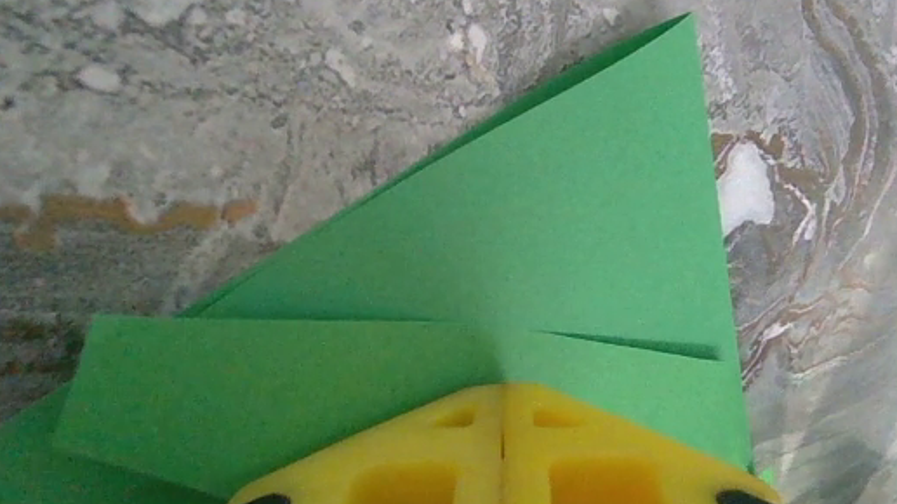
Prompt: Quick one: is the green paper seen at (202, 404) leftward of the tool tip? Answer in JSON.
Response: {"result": true}

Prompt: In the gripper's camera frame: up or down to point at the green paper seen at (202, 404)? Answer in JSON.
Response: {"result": "up"}

